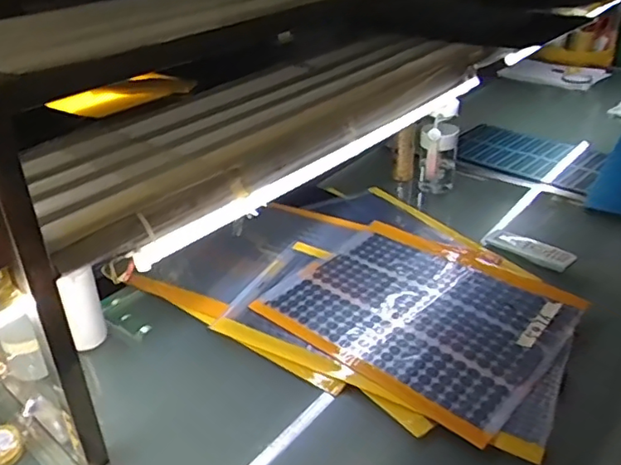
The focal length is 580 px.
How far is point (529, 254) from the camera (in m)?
1.078
